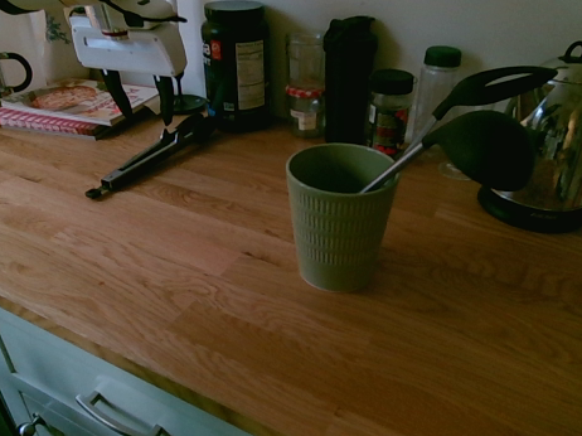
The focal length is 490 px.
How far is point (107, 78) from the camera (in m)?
0.834
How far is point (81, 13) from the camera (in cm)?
77.9
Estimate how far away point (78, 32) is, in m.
0.786
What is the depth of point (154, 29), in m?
0.721
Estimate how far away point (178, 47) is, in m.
0.751
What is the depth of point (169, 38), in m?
0.734
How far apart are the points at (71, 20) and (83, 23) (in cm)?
4.1
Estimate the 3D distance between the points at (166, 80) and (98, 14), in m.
0.137
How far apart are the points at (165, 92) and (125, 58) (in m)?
0.079
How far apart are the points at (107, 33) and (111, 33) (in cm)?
0.7
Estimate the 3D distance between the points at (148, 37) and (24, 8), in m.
0.162
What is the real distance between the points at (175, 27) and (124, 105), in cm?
19.1
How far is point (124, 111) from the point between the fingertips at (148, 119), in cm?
4.4
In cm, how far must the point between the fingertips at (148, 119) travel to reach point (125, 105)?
4.6
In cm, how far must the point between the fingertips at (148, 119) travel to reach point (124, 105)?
4.7
